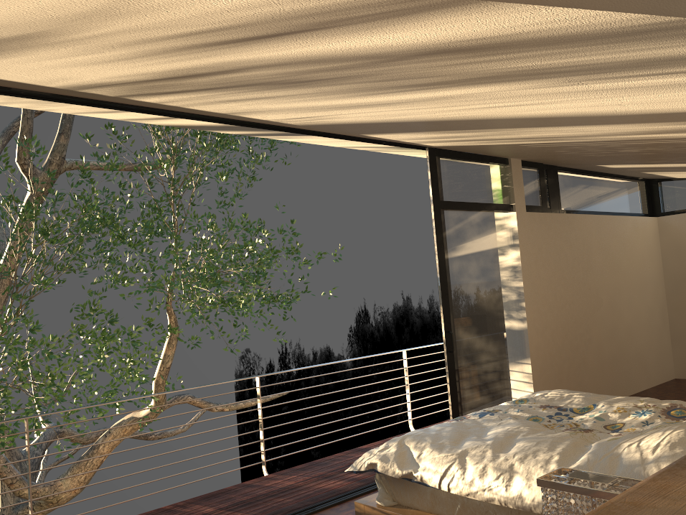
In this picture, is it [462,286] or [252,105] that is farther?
[462,286]

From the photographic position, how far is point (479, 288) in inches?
209

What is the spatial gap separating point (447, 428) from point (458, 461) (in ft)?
1.46

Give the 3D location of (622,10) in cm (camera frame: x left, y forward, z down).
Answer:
(-77, 170, -68)

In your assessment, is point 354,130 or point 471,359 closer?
point 354,130

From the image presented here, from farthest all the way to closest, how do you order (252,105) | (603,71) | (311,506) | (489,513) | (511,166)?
(511,166) → (311,506) → (252,105) → (489,513) → (603,71)

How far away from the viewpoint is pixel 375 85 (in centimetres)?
279

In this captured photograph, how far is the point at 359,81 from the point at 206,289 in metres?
5.75

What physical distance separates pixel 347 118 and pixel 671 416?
239 cm

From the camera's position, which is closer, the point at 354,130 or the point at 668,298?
the point at 354,130

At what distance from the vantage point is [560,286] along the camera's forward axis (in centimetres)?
606

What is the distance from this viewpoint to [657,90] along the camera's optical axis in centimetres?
267

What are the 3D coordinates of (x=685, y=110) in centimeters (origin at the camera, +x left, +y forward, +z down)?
(-173, 310, -74)

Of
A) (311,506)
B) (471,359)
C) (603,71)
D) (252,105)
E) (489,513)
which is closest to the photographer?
(603,71)

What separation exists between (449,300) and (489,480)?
239 centimetres

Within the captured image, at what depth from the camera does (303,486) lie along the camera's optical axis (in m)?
4.60

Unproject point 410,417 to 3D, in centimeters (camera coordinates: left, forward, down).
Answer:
(-66, 612, 155)

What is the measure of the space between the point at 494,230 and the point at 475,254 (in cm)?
37

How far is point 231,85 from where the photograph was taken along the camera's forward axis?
9.54 feet

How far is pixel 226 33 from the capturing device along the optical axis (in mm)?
2083

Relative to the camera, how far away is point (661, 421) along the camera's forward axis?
306 centimetres

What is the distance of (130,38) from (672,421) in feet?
9.73

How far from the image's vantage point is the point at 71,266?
25.4 ft
